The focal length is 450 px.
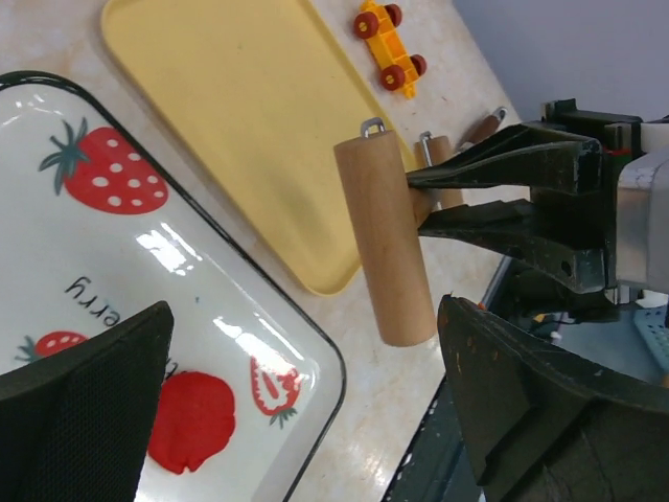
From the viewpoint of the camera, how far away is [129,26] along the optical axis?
35.2 cm

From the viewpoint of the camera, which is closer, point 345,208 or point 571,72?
point 345,208

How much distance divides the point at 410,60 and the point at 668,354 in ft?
2.332

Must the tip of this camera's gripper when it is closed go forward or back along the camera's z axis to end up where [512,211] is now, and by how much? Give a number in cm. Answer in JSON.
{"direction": "forward", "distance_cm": 11.2}

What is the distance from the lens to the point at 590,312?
0.519 meters

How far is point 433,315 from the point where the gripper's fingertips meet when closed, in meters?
0.104

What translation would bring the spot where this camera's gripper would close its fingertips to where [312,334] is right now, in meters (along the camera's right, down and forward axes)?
(-0.013, 0.056, 0.261)

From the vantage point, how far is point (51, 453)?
0.241 ft

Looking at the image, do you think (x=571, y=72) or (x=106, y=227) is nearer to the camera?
(x=106, y=227)

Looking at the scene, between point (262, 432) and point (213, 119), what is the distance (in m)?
0.266

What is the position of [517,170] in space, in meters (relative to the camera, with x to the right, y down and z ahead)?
(0.087, -0.038, 0.220)

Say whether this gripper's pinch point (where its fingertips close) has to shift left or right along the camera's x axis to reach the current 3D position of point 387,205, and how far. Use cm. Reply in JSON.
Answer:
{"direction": "right", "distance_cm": 3.2}

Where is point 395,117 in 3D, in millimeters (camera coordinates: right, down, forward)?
(71, -157, 536)

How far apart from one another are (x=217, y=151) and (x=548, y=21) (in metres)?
0.559

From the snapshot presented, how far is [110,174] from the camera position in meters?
0.323

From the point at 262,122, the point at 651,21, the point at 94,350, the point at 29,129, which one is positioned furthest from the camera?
the point at 651,21

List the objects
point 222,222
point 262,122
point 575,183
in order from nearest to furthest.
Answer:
point 575,183
point 222,222
point 262,122

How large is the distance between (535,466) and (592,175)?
0.463 feet

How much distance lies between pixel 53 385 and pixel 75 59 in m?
0.333

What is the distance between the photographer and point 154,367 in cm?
12.3

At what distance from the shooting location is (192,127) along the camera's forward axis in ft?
1.221

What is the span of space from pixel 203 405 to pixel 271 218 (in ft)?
0.551

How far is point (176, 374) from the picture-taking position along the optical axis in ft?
1.066

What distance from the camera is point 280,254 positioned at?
39.8 cm

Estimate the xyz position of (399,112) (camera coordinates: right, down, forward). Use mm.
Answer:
(77, -165, 543)

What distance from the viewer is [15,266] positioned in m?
0.277
